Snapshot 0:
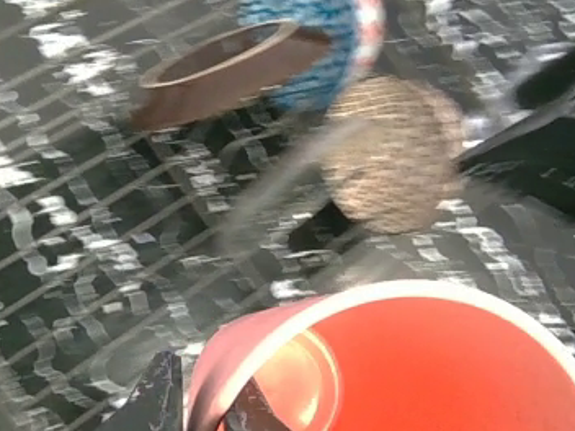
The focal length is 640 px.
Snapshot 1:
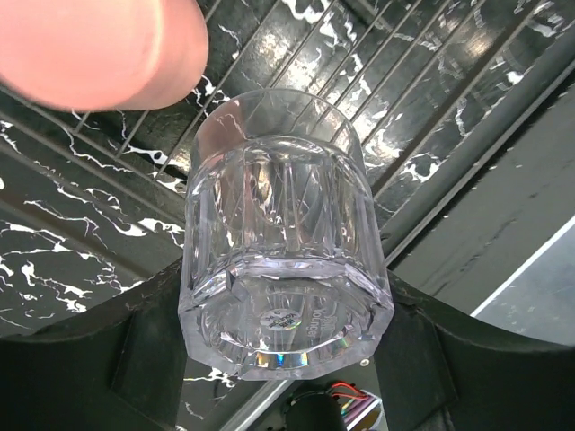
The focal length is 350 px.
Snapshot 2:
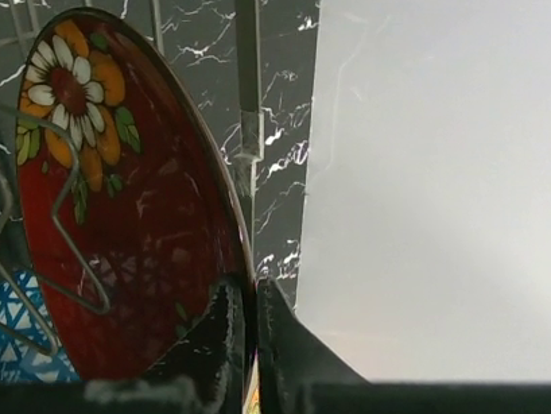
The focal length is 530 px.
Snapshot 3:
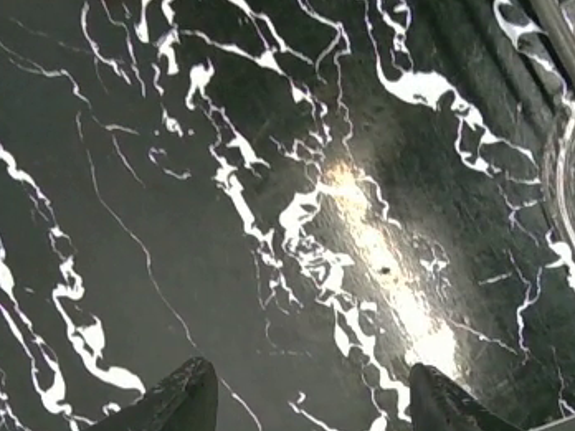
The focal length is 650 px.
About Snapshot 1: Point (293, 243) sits 10 cm from the camera.
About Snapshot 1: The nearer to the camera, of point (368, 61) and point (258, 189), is point (258, 189).
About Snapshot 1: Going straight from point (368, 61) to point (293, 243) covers 23 cm.
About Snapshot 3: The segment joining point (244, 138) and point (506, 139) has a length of 12 cm.
